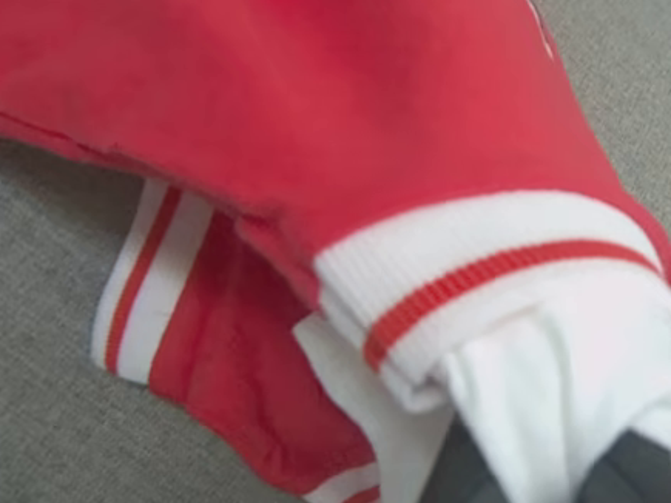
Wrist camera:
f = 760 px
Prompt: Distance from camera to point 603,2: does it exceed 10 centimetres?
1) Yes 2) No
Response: 1

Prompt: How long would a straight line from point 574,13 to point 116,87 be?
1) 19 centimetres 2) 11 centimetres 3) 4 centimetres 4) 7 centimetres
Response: 1

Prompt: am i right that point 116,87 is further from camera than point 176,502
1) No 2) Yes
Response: 1

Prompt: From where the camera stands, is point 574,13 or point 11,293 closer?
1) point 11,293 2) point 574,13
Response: 1

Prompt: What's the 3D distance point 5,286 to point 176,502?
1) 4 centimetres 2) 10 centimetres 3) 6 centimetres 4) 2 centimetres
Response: 3

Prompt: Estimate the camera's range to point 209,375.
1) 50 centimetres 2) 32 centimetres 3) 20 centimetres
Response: 3

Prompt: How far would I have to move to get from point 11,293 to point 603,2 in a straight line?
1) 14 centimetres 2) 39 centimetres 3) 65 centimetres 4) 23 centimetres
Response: 4

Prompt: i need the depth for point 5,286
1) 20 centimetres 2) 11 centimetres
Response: 1

